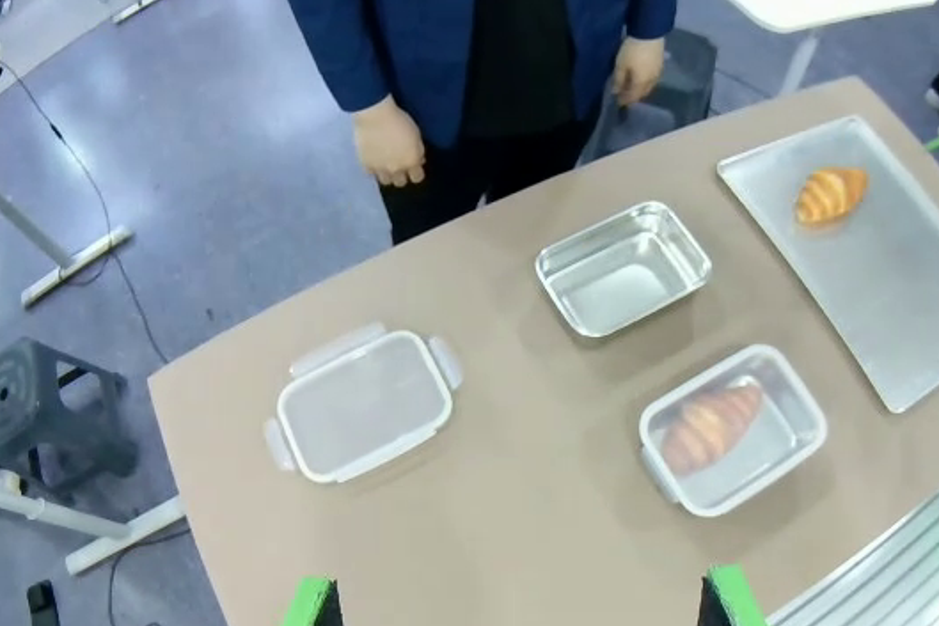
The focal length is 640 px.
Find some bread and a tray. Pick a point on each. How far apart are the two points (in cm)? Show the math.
Bread: pixel (709, 426), depth: about 66.7 cm
Tray: pixel (895, 277), depth: about 76.9 cm
Offset across the image: about 37.1 cm
Depth offset = 76.9 - 66.7 = 10.2 cm
Total distance = sqrt(offset across the image^2 + depth offset^2) = sqrt(37.1^2 + 10.2^2) = 38.5 cm
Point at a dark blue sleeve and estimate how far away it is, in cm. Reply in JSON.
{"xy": [327, 2], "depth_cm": 53.9}
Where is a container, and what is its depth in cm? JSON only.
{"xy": [789, 428], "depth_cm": 69.5}
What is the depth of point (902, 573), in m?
0.778
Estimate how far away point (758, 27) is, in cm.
211.2
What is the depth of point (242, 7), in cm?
221.7
